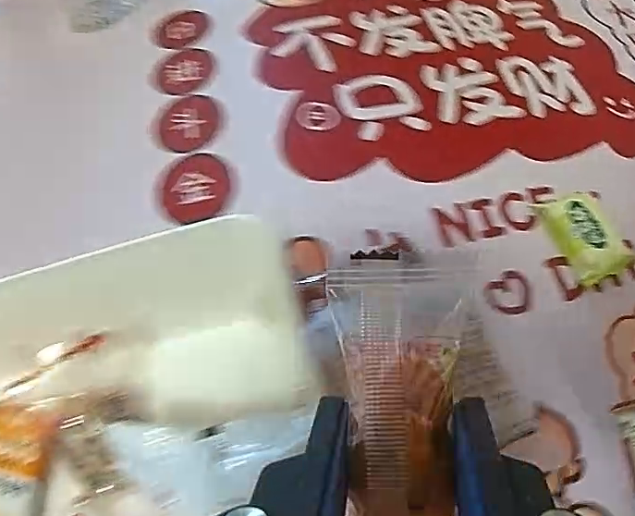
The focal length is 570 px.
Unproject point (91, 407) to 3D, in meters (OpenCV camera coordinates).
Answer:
(-0.116, 0.074, 0.265)

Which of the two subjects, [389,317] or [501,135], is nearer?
[389,317]

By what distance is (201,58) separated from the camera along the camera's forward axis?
469mm

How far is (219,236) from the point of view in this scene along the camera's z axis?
26.3 centimetres

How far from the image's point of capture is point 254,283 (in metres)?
0.293

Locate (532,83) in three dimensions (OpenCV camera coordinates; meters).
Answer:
(0.177, -0.148, 0.436)

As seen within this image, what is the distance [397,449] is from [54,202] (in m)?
0.357

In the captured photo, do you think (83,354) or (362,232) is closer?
(83,354)

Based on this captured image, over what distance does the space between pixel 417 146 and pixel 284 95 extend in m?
0.114

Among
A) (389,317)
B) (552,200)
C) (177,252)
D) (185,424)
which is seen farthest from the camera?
(552,200)

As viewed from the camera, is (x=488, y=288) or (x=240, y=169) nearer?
(x=488, y=288)

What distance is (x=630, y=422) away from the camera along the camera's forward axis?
26.6 cm

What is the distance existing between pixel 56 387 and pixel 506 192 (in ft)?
1.001

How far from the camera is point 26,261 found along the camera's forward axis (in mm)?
362

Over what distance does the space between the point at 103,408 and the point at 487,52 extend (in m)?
0.410

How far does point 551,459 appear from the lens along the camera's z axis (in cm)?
27.3

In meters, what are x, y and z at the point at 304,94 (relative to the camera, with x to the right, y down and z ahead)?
(-0.012, -0.127, 0.433)

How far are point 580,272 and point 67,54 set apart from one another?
490 mm

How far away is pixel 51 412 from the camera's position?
266mm

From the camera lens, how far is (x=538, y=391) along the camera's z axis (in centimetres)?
29.6

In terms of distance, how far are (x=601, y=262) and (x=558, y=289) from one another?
3.3 cm

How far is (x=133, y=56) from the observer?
0.479 meters

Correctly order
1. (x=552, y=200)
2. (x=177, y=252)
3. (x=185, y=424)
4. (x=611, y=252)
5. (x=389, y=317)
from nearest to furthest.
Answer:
(x=389, y=317) → (x=177, y=252) → (x=185, y=424) → (x=611, y=252) → (x=552, y=200)
